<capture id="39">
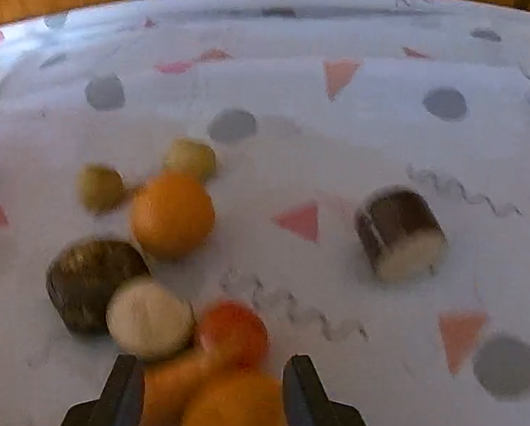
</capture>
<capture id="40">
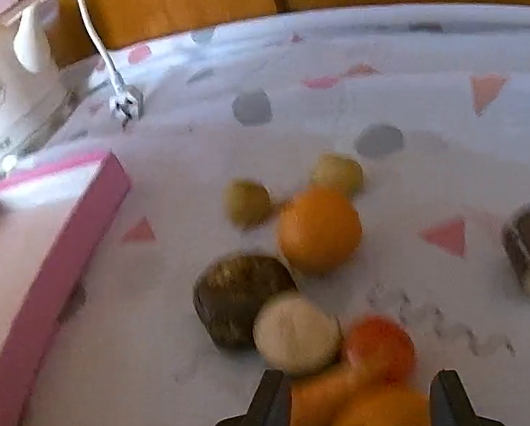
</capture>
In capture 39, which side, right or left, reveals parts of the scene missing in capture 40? right
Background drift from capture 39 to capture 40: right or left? right
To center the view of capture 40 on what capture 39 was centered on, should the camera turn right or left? right
